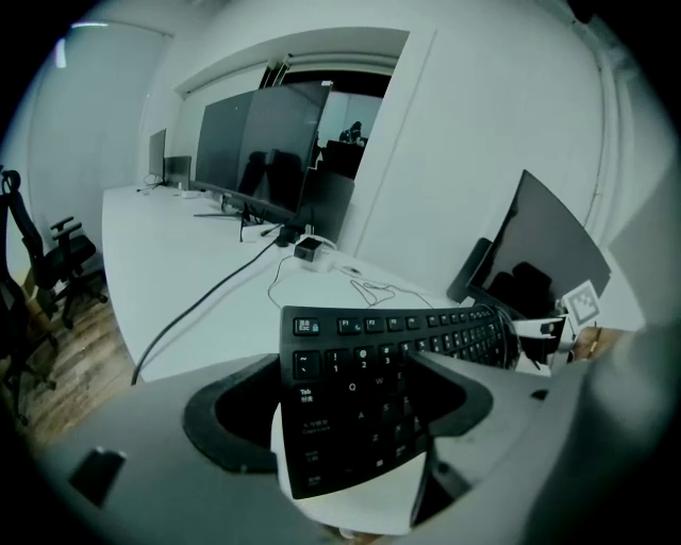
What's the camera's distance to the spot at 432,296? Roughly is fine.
It's 53 cm away.
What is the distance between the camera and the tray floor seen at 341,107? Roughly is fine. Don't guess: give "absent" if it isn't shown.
absent
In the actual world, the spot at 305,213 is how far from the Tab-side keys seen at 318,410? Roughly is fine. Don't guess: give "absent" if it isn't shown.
roughly 59 cm
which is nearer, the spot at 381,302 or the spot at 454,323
The spot at 454,323 is in front.
